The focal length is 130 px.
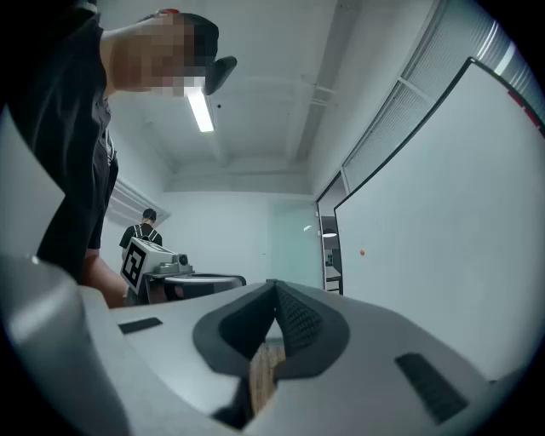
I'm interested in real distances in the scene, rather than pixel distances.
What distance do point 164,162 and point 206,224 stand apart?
1806 millimetres

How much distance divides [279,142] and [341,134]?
54.14 inches

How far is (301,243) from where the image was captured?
2038mm

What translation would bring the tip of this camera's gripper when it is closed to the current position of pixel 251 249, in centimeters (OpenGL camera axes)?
(-34.8, -43.2, -186.5)

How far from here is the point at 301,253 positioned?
6.536 ft

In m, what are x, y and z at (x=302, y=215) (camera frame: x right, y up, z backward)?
(0.487, 0.040, -2.171)

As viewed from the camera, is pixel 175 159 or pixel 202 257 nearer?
pixel 202 257

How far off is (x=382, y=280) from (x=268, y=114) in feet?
8.23

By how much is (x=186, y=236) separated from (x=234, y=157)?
193.1 cm

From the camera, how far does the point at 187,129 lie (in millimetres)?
1819

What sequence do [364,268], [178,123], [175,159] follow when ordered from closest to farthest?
1. [364,268]
2. [178,123]
3. [175,159]

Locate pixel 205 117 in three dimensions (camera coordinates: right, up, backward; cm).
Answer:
(-82.0, 120.0, -120.1)

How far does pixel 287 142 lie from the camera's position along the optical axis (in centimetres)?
231.5

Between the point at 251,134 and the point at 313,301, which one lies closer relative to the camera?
the point at 313,301

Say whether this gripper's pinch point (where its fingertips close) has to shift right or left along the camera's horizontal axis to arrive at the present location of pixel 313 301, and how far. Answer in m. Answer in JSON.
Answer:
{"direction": "right", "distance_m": 0.032}

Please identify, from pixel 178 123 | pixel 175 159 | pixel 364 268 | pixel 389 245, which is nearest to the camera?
pixel 389 245

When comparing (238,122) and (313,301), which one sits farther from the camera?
(238,122)

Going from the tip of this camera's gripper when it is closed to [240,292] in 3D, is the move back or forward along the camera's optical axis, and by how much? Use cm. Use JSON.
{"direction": "back", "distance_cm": 2.4}

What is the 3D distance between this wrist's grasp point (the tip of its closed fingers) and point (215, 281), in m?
0.09

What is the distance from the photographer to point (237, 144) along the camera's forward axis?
92.56 inches

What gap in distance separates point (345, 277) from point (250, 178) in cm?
237.9

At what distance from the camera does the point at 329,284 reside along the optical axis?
2.24m

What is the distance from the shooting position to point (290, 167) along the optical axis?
2691 mm

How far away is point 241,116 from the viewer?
1.79 metres

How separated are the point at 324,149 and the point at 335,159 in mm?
429

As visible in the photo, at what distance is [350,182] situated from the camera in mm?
1309

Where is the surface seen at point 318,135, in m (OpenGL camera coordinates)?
(0.798, 1.477, -2.009)
